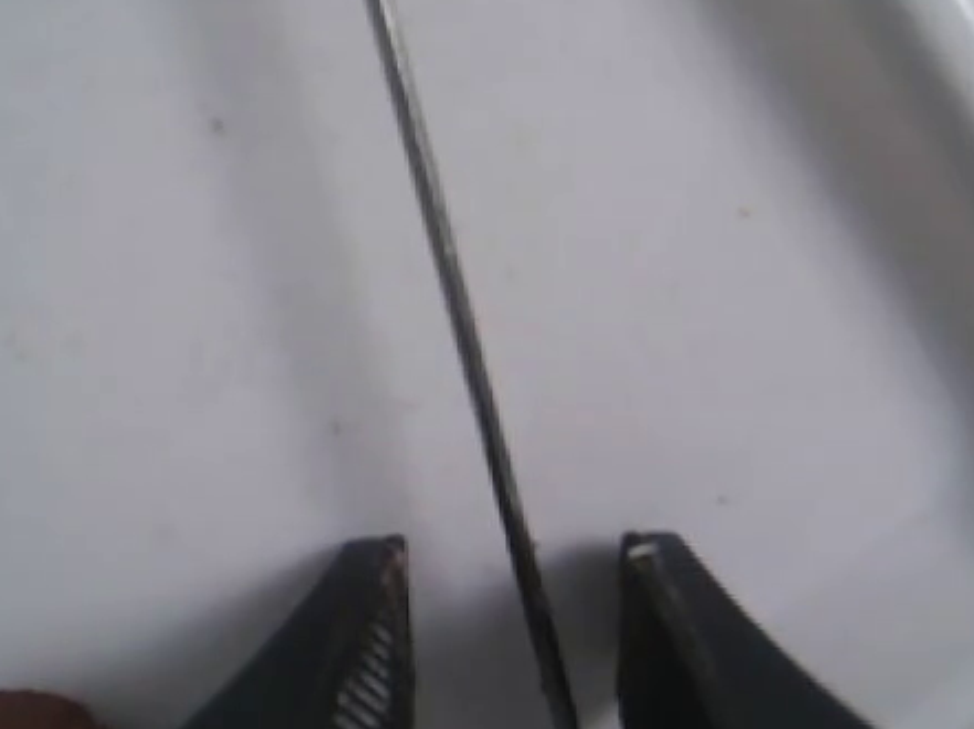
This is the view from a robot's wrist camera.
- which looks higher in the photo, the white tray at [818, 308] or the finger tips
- In the photo, the white tray at [818, 308] appears higher than the finger tips.
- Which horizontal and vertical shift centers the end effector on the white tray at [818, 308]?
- The move is 32 millimetres to the right and 33 millimetres up.
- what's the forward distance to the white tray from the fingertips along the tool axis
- Estimated 7 millimetres.
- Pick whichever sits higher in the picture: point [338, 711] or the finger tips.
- The finger tips are higher in the picture.
